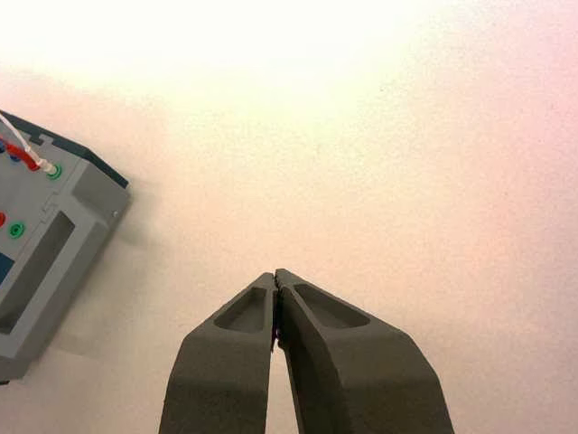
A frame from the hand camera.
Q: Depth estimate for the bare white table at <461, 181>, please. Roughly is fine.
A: approx. 360 mm
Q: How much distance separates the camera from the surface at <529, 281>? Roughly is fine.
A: approx. 327 mm
